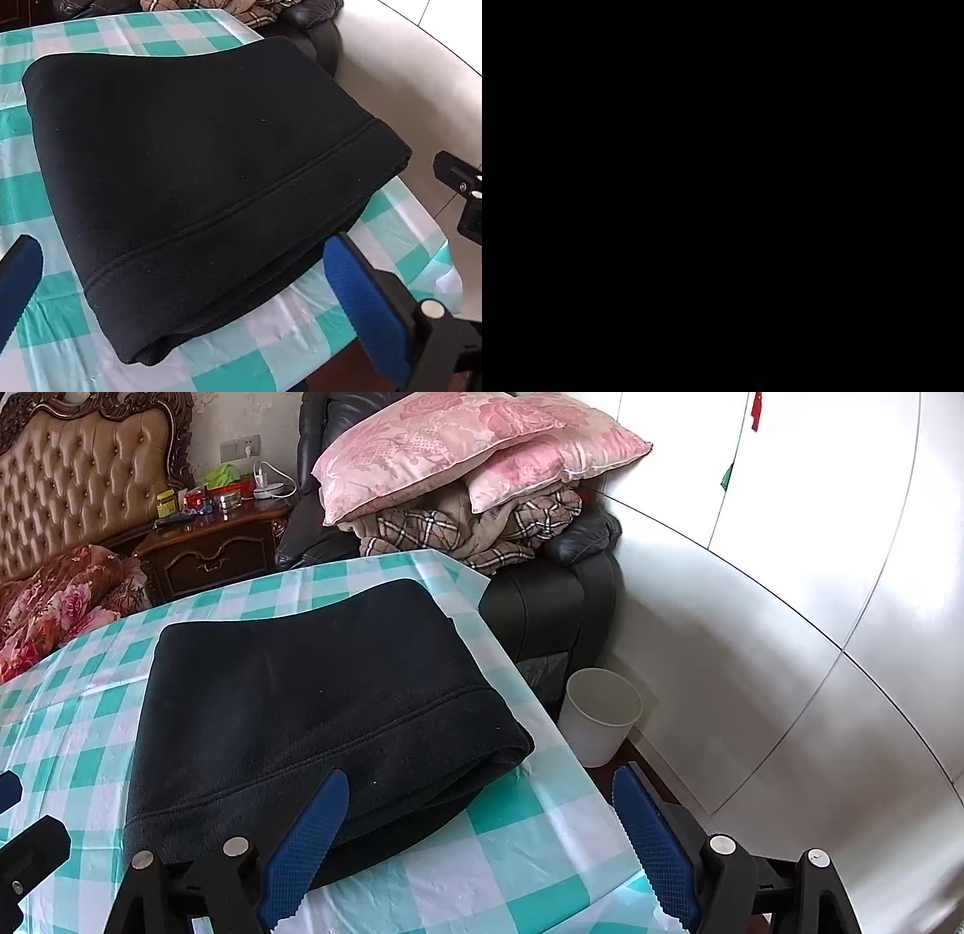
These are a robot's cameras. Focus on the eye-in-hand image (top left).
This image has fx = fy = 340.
Is the black pants at <202, 177> more than 50 centimeters from where the picture was taken?

No

Is the spot at pixel <207, 84> more remote from the camera than the spot at pixel <369, 288>?

Yes

Along the viewing direction, how far away is the spot at pixel <31, 189>? Measure in centimeters. Tell me briefly.

Somewhere near 28.8 centimeters.

How far from the camera would you say the spot at pixel <312, 118> is? Measure in centimeters. Tell me briefly.

Somewhere near 33.1 centimeters.

Please determine how far apart the black pants at <202, 177> and the spot at pixel <188, 369> are. Measure in centimeters. Answer in a sentence.

I'd say 15.0 centimeters.

Estimate depth: the spot at pixel <188, 369>. Measure in centimeters. Answer in a sentence.

The camera is 23.5 centimeters from the spot at pixel <188, 369>.

From the camera, how far is the spot at pixel <4, 249>? Measure in centimeters. Answer in a sentence.

The spot at pixel <4, 249> sits about 24.5 centimeters away.

